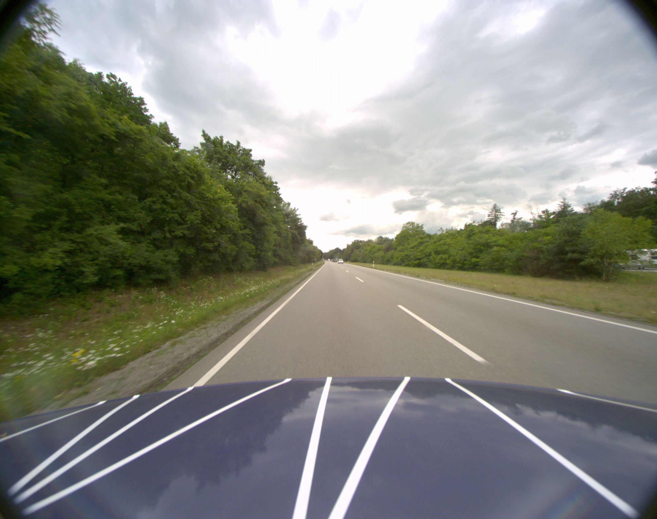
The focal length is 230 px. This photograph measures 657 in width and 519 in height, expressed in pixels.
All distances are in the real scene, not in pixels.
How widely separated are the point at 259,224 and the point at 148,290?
529 inches

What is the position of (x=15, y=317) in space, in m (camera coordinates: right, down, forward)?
(-6.65, 1.17, 4.88)

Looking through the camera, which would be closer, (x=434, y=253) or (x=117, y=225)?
(x=117, y=225)

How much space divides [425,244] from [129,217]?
140 ft

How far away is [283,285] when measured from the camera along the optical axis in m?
15.4

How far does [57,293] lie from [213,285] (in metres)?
5.93

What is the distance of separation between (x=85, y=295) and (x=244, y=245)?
33.2 ft

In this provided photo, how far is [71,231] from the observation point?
6347 millimetres

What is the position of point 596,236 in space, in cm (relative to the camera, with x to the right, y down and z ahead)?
(1817, -178, 1574)

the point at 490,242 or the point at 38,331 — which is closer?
the point at 38,331

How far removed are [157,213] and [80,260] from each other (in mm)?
4128

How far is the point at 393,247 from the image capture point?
72042mm

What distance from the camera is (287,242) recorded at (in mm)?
34013

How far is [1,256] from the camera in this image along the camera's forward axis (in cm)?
477

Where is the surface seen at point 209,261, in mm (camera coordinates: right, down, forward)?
(-6356, -11, 12166)

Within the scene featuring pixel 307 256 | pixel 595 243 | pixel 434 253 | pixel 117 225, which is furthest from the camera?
pixel 307 256

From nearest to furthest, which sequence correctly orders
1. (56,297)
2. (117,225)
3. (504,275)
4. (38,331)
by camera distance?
1. (38,331)
2. (56,297)
3. (117,225)
4. (504,275)

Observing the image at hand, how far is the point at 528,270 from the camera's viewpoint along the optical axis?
2105 cm

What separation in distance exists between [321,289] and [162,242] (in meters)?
7.73

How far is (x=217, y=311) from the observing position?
761 cm

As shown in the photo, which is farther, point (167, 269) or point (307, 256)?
point (307, 256)

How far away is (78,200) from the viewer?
6182 millimetres

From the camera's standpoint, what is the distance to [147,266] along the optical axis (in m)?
8.83
